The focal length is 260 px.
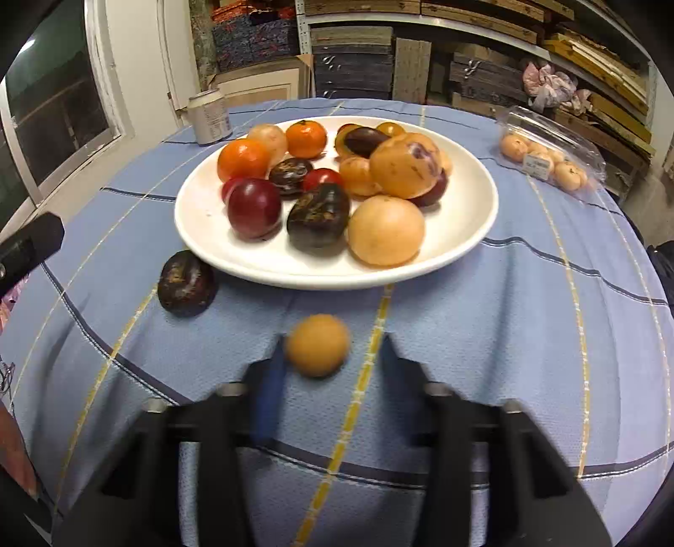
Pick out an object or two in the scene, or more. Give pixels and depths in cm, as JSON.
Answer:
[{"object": "worktop", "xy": [506, 337], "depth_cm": 12.2}]

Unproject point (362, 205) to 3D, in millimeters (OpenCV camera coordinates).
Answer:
(17, -41, 144)

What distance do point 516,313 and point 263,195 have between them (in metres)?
0.17

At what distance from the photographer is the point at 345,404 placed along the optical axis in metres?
0.11

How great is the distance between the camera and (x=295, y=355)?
11.2 cm

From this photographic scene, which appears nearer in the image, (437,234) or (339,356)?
(339,356)

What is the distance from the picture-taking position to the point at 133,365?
12.3 cm

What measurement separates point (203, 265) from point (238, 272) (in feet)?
0.15

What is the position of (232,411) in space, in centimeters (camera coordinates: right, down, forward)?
(-3.1, 4.2, 6.9)

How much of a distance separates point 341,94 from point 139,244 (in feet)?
4.15

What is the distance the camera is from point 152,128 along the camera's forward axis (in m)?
0.95

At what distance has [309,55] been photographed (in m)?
0.90

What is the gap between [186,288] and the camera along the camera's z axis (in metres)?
0.13

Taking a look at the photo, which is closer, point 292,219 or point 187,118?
point 292,219

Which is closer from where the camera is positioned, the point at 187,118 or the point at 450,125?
the point at 450,125

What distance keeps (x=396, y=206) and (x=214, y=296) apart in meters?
0.12

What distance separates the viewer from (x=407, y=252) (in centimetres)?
13.5

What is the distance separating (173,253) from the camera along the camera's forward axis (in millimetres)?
184
